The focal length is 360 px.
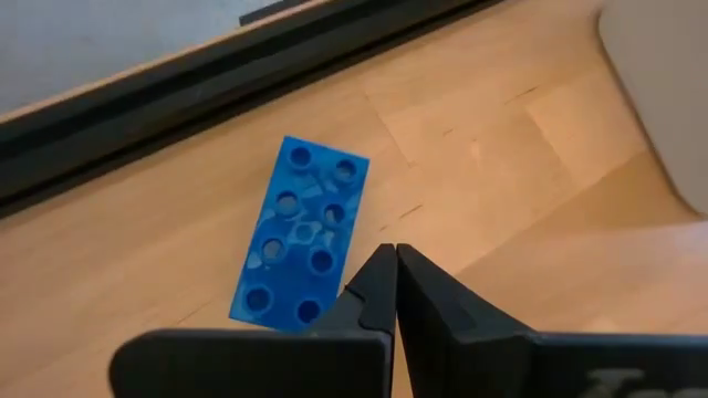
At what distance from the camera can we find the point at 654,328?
0.492ft

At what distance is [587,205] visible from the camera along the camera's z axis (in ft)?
0.519

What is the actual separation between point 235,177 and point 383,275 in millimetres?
79

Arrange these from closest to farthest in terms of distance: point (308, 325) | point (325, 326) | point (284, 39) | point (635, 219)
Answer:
point (325, 326)
point (308, 325)
point (284, 39)
point (635, 219)

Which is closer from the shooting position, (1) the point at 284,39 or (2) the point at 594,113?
(1) the point at 284,39

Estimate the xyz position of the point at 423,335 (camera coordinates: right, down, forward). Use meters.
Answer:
(0.013, 0.027, 0.072)

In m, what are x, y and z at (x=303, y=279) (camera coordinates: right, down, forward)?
(-0.017, 0.025, 0.114)

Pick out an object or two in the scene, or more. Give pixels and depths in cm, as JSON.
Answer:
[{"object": "blue block", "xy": [300, 231], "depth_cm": 11.8}]

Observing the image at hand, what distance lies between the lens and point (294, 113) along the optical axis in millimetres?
145

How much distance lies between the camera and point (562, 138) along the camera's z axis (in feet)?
0.538

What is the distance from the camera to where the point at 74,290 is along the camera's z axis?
4.65 inches

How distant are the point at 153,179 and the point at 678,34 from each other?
0.216m

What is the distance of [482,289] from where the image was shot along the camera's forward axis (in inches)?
5.58

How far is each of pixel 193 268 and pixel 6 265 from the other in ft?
0.191

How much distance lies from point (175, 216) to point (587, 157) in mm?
178

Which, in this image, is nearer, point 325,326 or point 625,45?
point 325,326

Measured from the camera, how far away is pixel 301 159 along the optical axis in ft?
0.415

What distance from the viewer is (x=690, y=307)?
0.155 m
